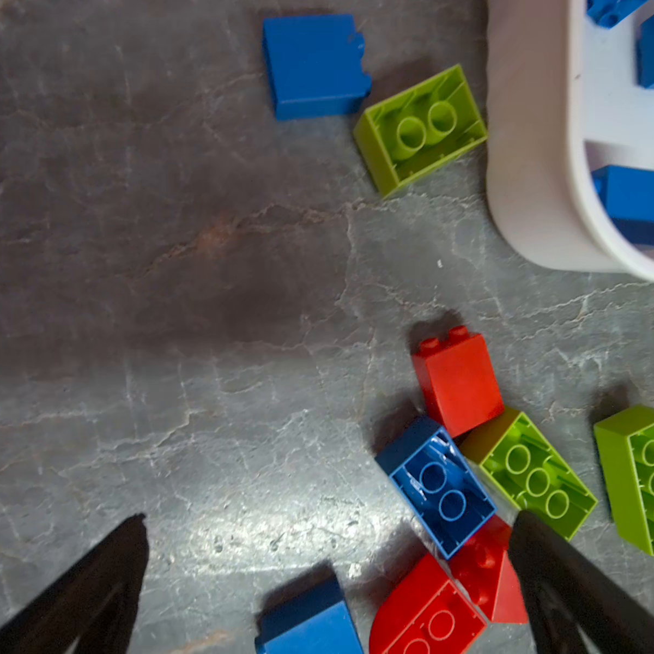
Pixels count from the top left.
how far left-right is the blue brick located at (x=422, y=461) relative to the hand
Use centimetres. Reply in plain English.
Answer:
Seen from the wrist camera, the blue brick located at (x=422, y=461) is offset from the fingertips by 4.4 cm right.
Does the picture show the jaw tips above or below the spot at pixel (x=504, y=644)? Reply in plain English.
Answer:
The jaw tips appear above the spot at pixel (x=504, y=644) in the picture.
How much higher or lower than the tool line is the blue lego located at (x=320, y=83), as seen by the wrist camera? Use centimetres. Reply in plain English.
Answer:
In the eye-in-hand camera, the up/down gap between the gripper's aim and the blue lego located at (x=320, y=83) is 10.3 cm up.
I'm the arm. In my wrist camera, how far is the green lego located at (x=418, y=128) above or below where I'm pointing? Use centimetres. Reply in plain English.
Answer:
On the wrist cam picture, the green lego located at (x=418, y=128) is away from where the fingers aim, vertically, by 8.7 cm up.
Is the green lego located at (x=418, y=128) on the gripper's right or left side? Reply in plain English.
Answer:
To grasp the green lego located at (x=418, y=128), the jaws have to slide right.
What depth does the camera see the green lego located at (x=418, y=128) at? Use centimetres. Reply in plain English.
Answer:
Looking through the camera, the green lego located at (x=418, y=128) is about 15.9 cm away.
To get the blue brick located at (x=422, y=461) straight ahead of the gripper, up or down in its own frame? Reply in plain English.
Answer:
For pointing at the blue brick located at (x=422, y=461), the required vertical shift in the end effector's frame is down.
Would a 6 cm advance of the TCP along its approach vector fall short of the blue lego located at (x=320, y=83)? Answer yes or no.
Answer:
Yes.
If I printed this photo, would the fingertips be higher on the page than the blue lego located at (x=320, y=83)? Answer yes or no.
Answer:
No.
